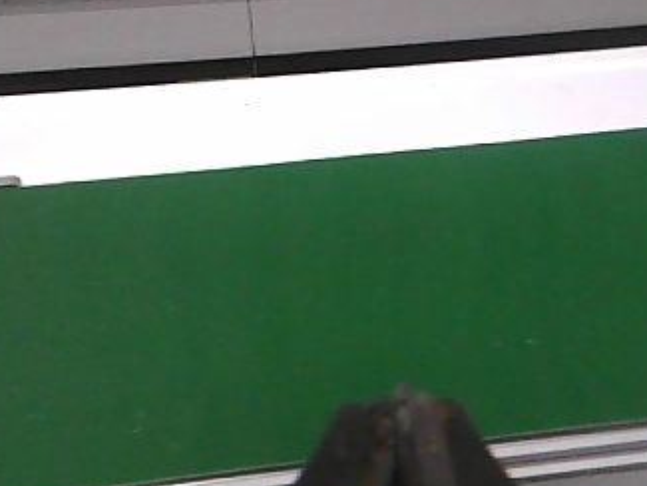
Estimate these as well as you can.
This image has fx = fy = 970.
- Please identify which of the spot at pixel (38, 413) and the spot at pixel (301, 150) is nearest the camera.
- The spot at pixel (38, 413).
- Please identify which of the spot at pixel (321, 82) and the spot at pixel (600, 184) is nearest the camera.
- The spot at pixel (600, 184).
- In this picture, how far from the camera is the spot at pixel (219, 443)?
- 31.3 centimeters.
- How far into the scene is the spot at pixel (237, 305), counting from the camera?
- 35.6 centimeters.
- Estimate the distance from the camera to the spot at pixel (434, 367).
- 33.0 centimeters.
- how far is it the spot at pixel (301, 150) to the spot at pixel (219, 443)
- 24.4 centimeters.
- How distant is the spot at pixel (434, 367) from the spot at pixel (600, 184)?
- 11.9 centimeters.
